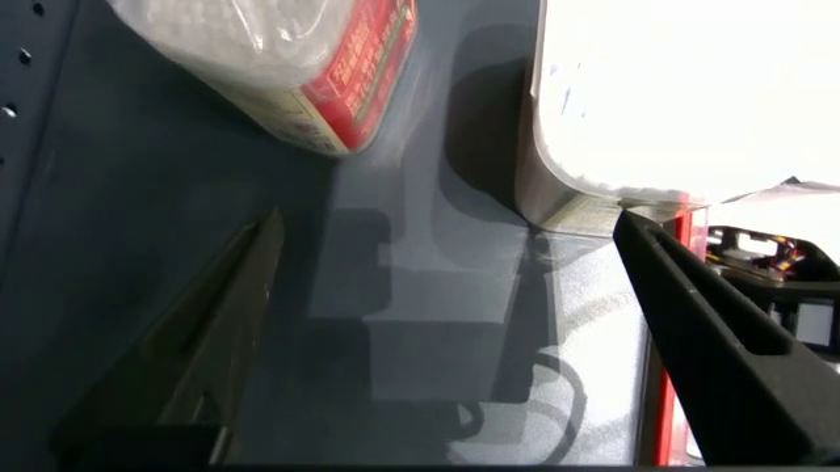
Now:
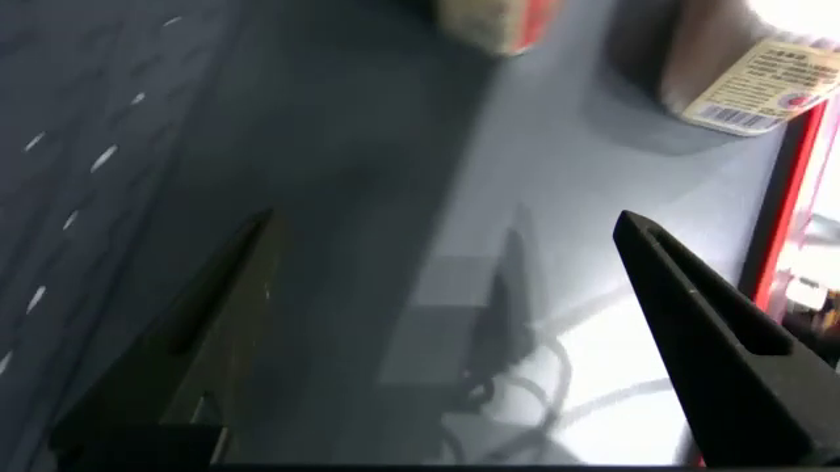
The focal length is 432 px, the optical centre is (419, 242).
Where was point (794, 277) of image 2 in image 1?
hidden
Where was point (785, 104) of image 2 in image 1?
hidden
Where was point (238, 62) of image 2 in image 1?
[37, 216]
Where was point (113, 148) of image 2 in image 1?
out of view
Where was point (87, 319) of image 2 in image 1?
out of view
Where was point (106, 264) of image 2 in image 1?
out of view
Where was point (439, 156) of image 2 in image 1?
[286, 291]
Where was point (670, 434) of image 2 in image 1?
out of view
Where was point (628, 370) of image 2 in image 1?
out of view
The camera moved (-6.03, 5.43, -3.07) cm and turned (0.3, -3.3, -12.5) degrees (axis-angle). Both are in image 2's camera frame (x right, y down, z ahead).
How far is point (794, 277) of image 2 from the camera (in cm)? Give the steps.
Same point in image 1: hidden, so can't triangulate
Estimated depth ≈ 19.0 cm
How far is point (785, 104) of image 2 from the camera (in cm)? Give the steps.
Same point in image 1: hidden, so can't triangulate
Estimated depth ≈ 16.9 cm
